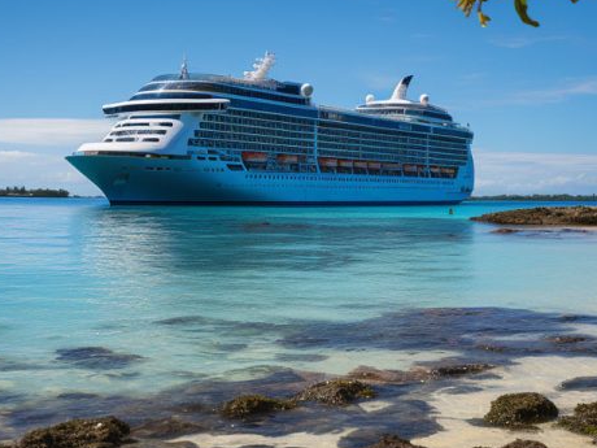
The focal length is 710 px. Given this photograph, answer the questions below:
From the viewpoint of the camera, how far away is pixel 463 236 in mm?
27631

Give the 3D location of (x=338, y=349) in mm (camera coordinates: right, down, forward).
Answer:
(403, 1251, 7155)

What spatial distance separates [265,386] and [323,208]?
64383 mm

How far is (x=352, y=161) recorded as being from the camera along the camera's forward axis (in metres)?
73.2

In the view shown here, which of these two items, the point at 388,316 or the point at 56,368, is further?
the point at 388,316

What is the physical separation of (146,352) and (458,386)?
3.47 m

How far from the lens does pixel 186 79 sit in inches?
2501

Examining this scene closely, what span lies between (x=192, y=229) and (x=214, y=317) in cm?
2305

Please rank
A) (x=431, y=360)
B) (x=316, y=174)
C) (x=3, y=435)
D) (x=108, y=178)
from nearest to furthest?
(x=3, y=435) → (x=431, y=360) → (x=108, y=178) → (x=316, y=174)

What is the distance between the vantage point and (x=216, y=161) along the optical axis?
59.8 meters

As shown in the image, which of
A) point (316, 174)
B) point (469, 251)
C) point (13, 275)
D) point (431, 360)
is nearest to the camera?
point (431, 360)

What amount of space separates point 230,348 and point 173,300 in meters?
4.31

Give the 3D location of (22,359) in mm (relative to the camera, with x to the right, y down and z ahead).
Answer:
(-2688, 1322, 7439)

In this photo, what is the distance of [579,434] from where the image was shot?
394cm

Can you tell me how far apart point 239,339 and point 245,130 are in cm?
5693

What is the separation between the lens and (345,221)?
41.4 meters

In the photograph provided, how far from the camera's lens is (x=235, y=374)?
20.4 ft

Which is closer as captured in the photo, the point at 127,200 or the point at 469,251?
the point at 469,251

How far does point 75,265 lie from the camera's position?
1828 centimetres

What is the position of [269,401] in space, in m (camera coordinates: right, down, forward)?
(-0.19, 1.21, 4.95)

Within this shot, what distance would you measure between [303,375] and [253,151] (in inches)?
2315

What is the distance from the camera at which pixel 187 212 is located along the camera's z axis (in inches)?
2116

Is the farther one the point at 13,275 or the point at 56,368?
the point at 13,275
